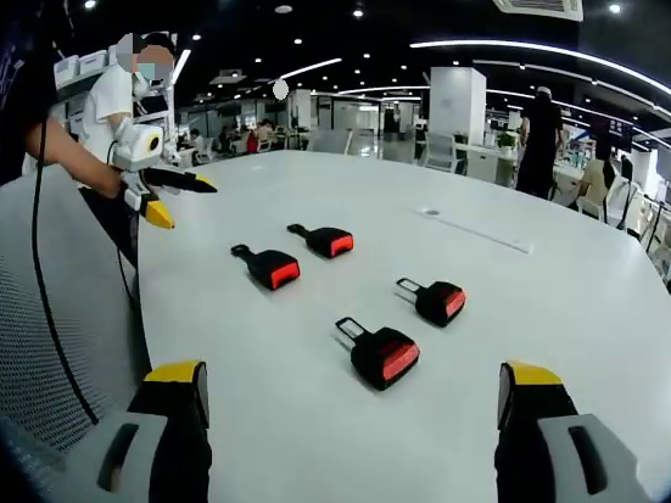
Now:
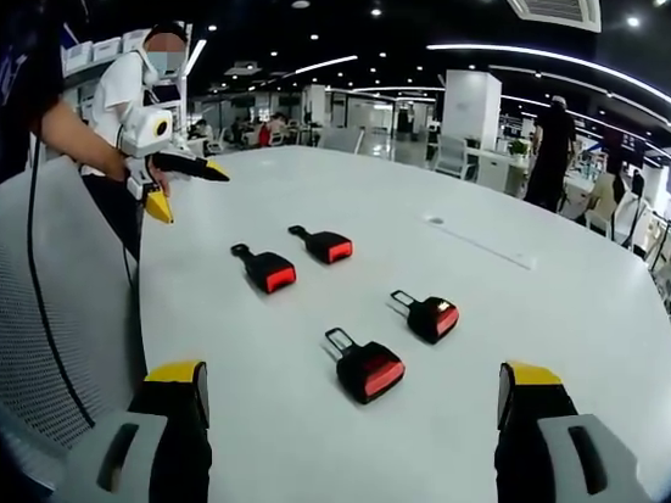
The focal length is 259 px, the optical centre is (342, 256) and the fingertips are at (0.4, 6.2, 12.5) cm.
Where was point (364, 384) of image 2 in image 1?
[381, 369]
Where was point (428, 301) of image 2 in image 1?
[434, 286]
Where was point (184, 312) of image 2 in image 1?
[187, 313]
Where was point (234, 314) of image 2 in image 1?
[239, 312]
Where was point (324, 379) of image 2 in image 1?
[338, 368]
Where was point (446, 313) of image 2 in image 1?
[453, 296]
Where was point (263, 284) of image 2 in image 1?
[267, 281]
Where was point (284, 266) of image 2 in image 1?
[287, 261]
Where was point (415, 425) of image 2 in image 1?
[435, 407]
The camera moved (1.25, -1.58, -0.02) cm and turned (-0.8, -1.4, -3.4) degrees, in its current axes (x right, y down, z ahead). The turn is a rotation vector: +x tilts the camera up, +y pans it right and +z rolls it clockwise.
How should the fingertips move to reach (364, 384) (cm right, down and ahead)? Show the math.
In image 1: (381, 369)
Lens distortion: too large to triangulate
Depth by eye ≈ 19.7 cm
Right of the camera ≈ 1.8 cm
Down from the camera ≈ 10.8 cm
From the fingertips = (right, down, depth) − fingertips = (1.8, 10.8, 19.7) − (0.4, 6.2, 12.5) = (1.4, 4.6, 7.2) cm
Would the fingertips close on that exact spot? no
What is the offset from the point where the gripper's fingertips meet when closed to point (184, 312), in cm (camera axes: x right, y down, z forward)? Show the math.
In image 1: (187, 313)
Lens distortion: too large to triangulate
Depth by eye ≈ 28.8 cm
Right of the camera ≈ -20.8 cm
Down from the camera ≈ 7.4 cm
From the fingertips = (right, down, depth) − fingertips = (-20.8, 7.4, 28.8) − (0.4, 6.2, 12.5) = (-21.2, 1.2, 16.3) cm
Would the fingertips close on that exact spot? no
